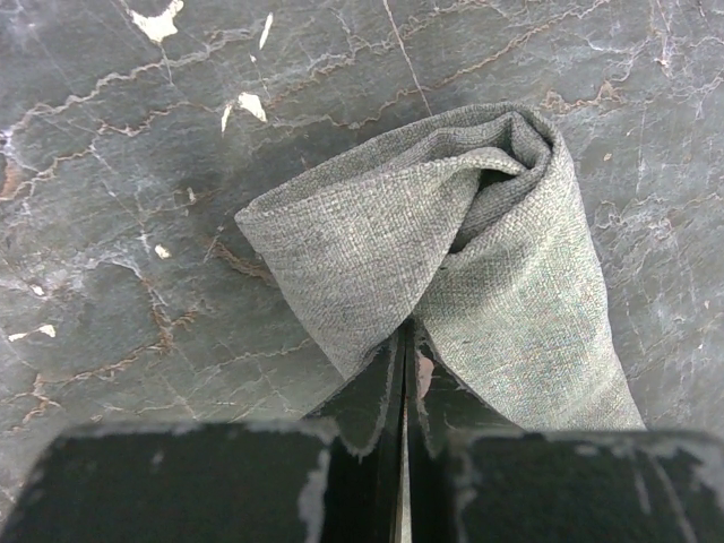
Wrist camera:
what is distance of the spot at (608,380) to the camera 0.178 metres.
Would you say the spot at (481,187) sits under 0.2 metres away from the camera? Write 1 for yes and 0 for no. 1
